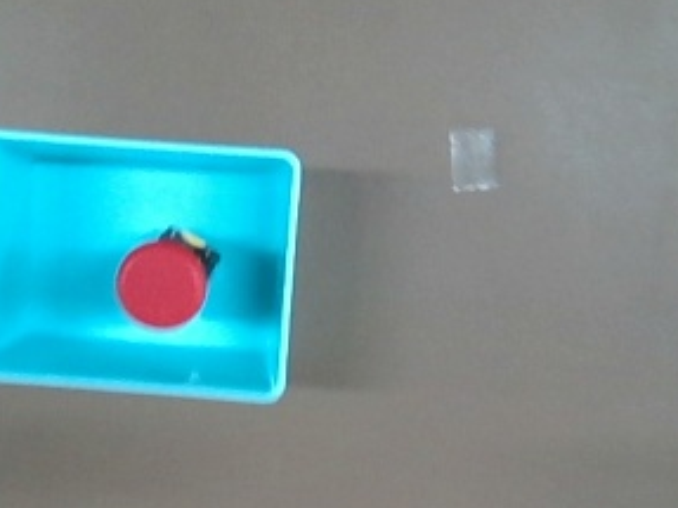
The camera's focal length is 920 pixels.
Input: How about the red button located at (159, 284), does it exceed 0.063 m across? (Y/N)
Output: N.
